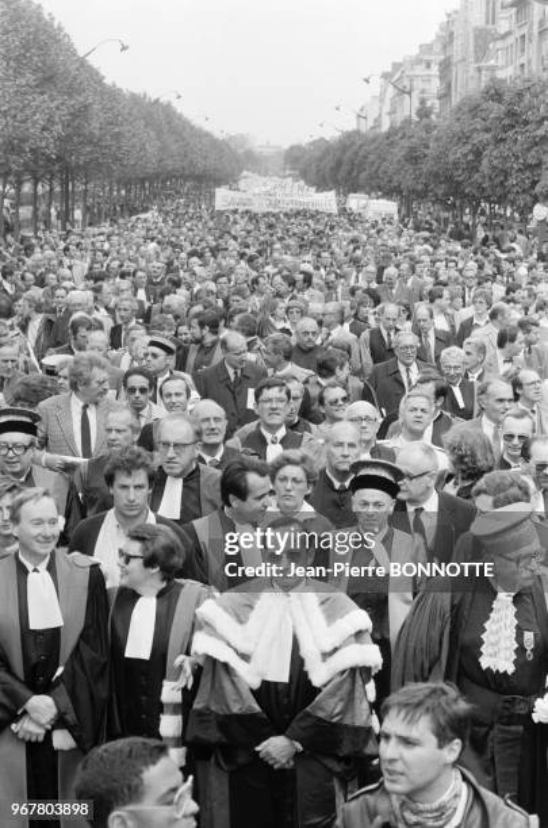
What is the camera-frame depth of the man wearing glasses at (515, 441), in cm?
927.3
